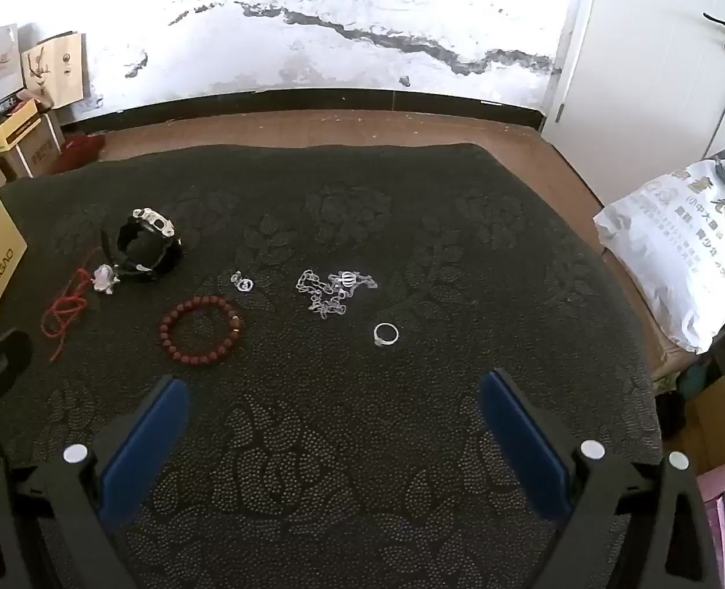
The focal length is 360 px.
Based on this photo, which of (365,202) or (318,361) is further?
(365,202)

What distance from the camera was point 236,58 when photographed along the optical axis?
46.75 inches

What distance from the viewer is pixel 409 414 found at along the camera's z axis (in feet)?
0.781

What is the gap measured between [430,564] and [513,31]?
1.807 metres

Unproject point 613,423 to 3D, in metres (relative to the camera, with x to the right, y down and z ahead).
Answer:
(0.217, 0.112, 0.236)

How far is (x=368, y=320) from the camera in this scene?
0.282 m

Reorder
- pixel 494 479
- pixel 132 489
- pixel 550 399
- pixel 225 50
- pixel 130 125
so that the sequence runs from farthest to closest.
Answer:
pixel 130 125 → pixel 225 50 → pixel 550 399 → pixel 494 479 → pixel 132 489

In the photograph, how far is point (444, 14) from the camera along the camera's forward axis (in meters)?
1.132

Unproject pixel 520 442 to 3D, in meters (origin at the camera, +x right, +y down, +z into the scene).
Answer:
(0.043, 0.040, 0.083)

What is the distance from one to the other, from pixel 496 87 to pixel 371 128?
682 mm

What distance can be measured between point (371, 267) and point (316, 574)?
24.8cm

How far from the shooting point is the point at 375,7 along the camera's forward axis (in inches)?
43.21

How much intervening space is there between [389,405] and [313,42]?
1480 millimetres

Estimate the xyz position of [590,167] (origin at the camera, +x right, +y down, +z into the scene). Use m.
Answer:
(1.018, -0.540, 1.266)

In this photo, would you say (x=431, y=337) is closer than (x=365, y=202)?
Yes

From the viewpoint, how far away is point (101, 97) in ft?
3.757

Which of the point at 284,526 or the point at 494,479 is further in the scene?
the point at 494,479

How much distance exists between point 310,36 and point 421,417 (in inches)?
58.80

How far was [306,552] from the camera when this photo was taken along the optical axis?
0.174 m

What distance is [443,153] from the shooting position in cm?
45.7

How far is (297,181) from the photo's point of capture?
0.384m

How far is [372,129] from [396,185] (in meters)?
1.118

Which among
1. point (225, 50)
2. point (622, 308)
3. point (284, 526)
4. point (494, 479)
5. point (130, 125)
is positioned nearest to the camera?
point (284, 526)
